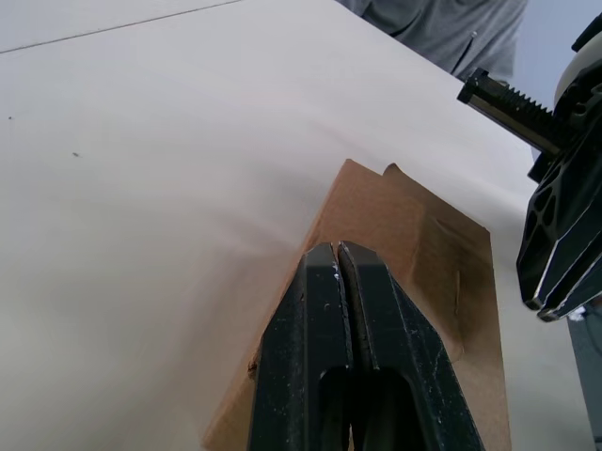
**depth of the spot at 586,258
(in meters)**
About 0.089 meters.

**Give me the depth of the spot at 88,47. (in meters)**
That's 0.228 meters.

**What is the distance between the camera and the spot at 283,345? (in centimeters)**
6.1 centimeters, roughly.

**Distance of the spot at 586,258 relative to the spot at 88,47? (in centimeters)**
It comes to 27.1 centimeters.

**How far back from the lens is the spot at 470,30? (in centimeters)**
84.6 centimeters, roughly.

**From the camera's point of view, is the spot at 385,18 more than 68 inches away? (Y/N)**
N

